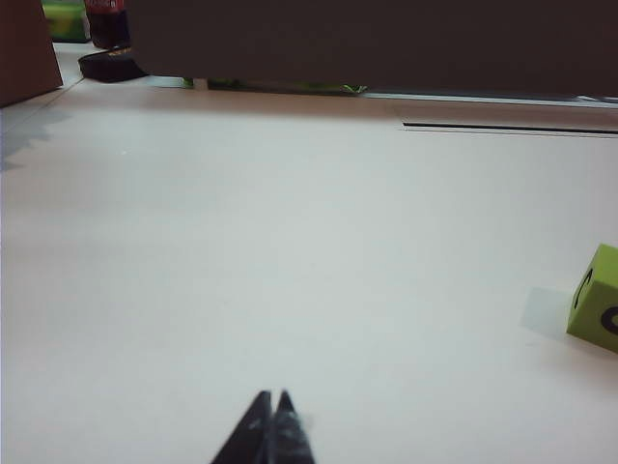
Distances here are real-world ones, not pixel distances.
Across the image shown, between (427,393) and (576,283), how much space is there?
185 mm

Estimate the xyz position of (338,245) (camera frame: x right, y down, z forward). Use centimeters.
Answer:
(1.9, 1.0, 38.4)

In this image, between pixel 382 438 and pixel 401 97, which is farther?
pixel 401 97

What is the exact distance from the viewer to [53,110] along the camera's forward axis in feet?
2.011

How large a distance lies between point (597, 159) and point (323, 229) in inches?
16.52

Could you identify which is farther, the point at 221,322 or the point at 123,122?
the point at 123,122

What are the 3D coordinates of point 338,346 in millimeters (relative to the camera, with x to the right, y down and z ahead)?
(14, 74, 287)

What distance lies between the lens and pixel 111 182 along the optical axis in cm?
45.1

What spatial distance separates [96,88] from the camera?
0.706m

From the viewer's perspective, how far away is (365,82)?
2.429 feet

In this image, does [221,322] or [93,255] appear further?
[93,255]

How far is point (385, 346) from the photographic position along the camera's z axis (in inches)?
11.42

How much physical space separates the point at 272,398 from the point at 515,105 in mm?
715

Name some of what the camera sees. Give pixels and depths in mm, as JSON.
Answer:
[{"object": "green block", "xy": [599, 298], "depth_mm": 288}]

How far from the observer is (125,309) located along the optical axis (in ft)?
0.995

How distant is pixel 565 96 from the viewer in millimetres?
803

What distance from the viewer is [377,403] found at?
254mm

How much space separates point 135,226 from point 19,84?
398 mm
